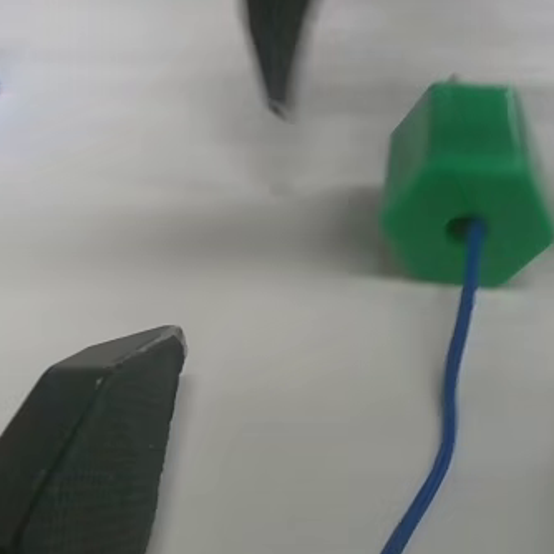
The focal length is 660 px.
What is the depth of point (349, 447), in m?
0.104
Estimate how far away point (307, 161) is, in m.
0.155
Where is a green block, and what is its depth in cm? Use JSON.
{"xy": [460, 155], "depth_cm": 11.1}
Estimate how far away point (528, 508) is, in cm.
9.7
